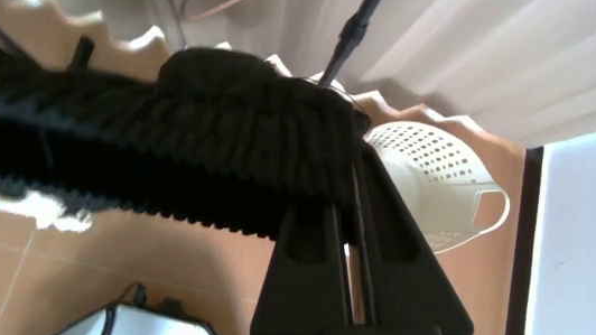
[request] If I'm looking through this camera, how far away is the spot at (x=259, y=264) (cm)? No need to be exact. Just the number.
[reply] 125
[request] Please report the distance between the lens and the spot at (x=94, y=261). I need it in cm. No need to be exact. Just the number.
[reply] 117
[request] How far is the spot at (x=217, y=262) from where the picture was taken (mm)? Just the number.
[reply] 1225
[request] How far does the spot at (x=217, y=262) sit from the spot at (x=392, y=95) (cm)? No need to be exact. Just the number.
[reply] 85
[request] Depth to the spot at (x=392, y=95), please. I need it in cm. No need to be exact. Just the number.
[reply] 133
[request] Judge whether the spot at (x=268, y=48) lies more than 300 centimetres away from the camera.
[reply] No
